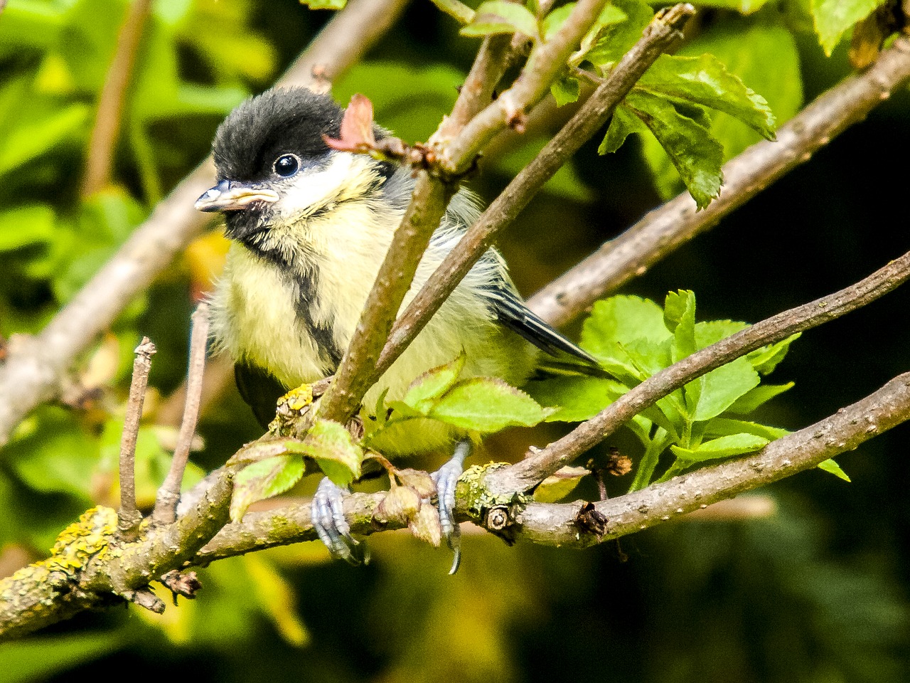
Question: Which is farther from the spot the photo was taken from, the cluster of leaves at pixel (686, 408) or the point at (289, 134)?
Answer: the point at (289, 134)

Question: distance from camera to the point at (901, 397)? In inches, please.
Answer: 8.5 inches

Question: How far would I have to move to get from the cluster of leaves at pixel (686, 408) to the point at (901, 397) in a straight line? In inches, please.
Answer: 1.4 inches

Question: How far is the point at (80, 453) located from the point at (19, 9)? In inches, please.
Answer: 4.2 inches

Question: What's the camera depth reading for the point at (80, 453)? In inches, please.
Answer: 13.6 inches

Question: Tell me how far into the scene the point at (19, 9) sits, measured from the camera. In inches, please.
Answer: 13.4 inches

